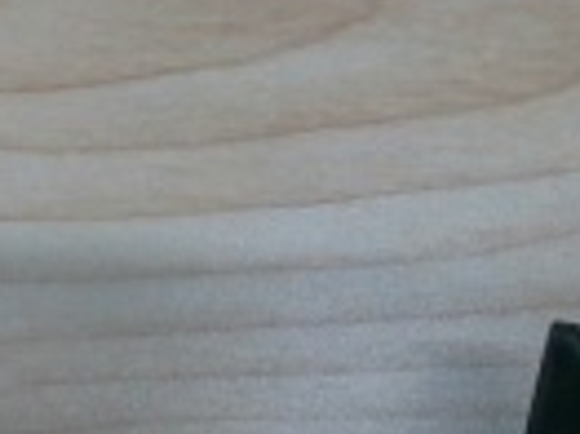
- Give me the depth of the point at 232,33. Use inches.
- about 5.5 inches
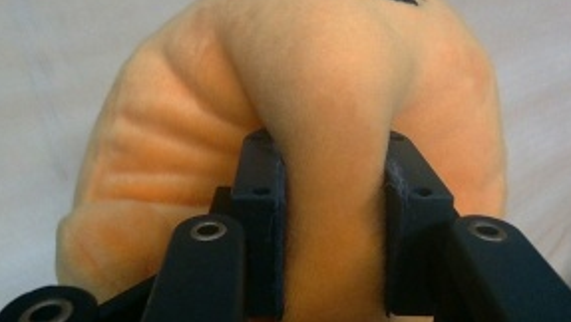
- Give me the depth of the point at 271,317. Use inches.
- about 3.3 inches
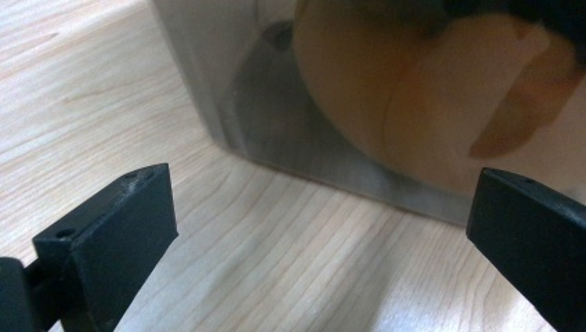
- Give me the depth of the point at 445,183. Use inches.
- about 4.1 inches
